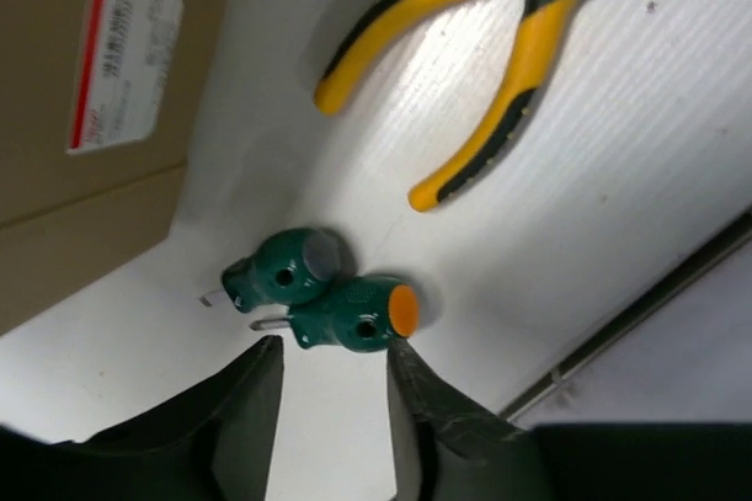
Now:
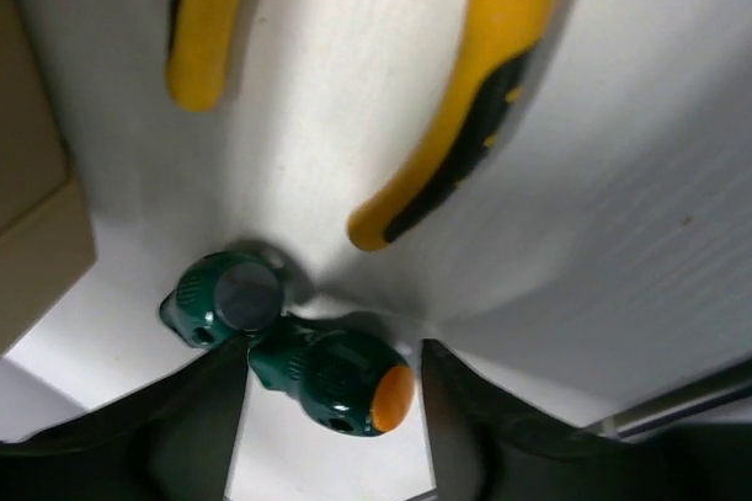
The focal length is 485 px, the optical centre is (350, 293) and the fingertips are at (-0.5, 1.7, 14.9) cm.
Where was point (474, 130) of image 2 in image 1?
[503, 126]
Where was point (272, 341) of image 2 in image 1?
[318, 298]
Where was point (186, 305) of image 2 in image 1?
[273, 254]
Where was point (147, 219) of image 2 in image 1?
[225, 212]
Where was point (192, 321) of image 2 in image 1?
[277, 267]
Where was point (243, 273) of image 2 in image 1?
[316, 238]
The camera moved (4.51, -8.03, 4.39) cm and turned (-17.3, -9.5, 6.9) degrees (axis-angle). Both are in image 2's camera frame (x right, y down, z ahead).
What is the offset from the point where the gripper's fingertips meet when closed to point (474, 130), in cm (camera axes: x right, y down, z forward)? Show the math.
In image 1: (503, 126)
Lens distortion: small
With the camera's turn undone = (503, 126) rotated by (17.3, 9.5, -6.9) degrees = (599, -115)
Disparity in y = -115 - 130 = -245 px
Pixels from centre = -115 - 293 = -408 px
Depth = (focal length * move down - pixels from centre * move ahead) / disparity = (485 * (-8.03) - (-408) * 4.39) / (-245) = (-3894.55 - (-1791.12)) / (-245) = -2103.43 / (-245) = 8.6 cm
Right of the camera = (x - centre x) * depth / focal length = (474 - 350) * 8.6 / 485 = 2.2 cm
Down from the camera = (y - centre y) * depth / focal length = (130 - 293) * 8.6 / 485 = -2.9 cm
From the fingertips = (right, down, depth) - fingertips = (2.2, -2.9, 8.6) - (-0.5, 1.7, 14.9) = (2.7, -4.6, -6.3) cm
Would the fingertips close on that exact spot? no
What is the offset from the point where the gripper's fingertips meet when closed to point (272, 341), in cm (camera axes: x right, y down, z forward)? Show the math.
In image 1: (318, 298)
Lens distortion: small
With the camera's turn undone = (318, 298) rotated by (17.3, 9.5, -6.9) degrees = (391, 146)
Disparity in y = 146 - 341 = -195 px
Pixels from centre = 146 - 293 = -147 px
Depth = (focal length * move down - pixels from centre * move ahead) / disparity = (485 * (-8.03) - (-147) * 4.39) / (-195) = (-3894.55 - (-645.33)) / (-195) = -3249.22 / (-195) = 16.7 cm
Right of the camera = (x - centre x) * depth / focal length = (272 - 350) * 16.7 / 485 = -2.7 cm
Down from the camera = (y - centre y) * depth / focal length = (341 - 293) * 16.7 / 485 = 1.7 cm
From the fingertips = (right, down, depth) - fingertips = (-2.7, 1.7, 16.7) - (-0.5, 1.7, 14.9) = (-2.2, 0.0, 1.8) cm
Would the fingertips close on that exact spot? maybe
